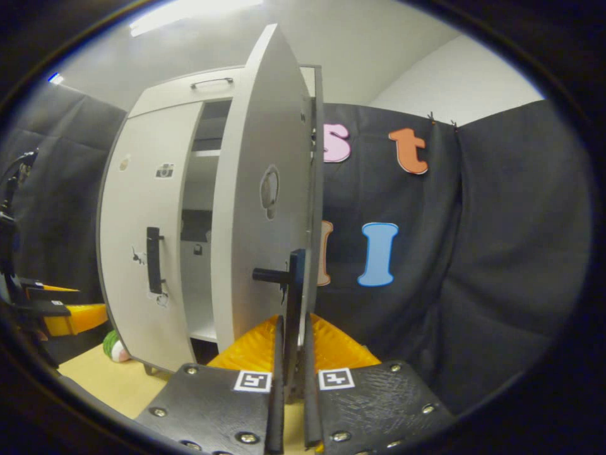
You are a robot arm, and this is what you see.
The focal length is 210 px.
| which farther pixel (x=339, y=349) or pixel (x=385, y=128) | Pixel (x=385, y=128). |
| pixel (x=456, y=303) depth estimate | 0.705 meters. |
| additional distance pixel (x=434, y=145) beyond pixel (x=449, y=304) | 0.160 meters. |
